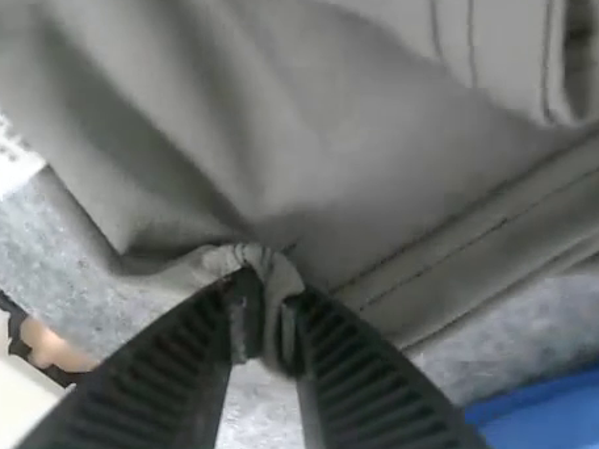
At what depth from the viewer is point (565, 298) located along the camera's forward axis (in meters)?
0.18

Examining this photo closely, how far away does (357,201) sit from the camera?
0.490ft

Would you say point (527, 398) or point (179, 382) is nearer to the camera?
point (179, 382)

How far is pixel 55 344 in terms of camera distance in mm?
229

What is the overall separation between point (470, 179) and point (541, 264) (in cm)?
2.7

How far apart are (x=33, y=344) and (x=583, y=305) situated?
0.19m

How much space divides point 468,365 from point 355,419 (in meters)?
0.12

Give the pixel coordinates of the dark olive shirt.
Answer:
(310,75)

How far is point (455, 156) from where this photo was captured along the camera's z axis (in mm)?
141

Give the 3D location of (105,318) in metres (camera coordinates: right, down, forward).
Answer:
(-0.069, 0.034, 0.216)

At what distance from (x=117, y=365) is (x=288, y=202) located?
0.07m

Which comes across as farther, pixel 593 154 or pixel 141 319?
pixel 141 319

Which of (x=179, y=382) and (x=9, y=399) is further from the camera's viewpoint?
(x=9, y=399)

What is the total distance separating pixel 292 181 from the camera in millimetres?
149

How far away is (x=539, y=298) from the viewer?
18.2 centimetres

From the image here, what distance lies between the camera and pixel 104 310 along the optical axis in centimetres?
21.4

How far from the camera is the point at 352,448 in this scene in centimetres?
8.8

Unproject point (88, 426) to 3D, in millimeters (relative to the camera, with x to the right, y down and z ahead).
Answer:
(-30, 28, 86)
